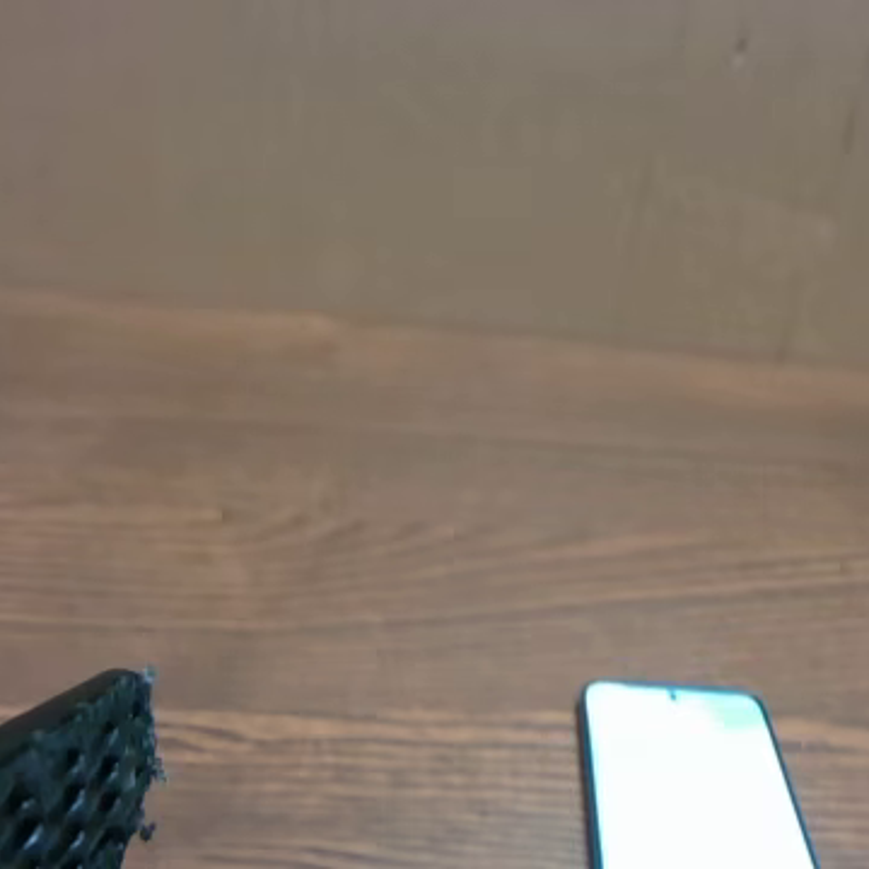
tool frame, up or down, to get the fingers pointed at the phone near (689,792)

down

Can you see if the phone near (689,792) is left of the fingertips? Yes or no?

no

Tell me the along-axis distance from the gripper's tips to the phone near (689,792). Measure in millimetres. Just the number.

124

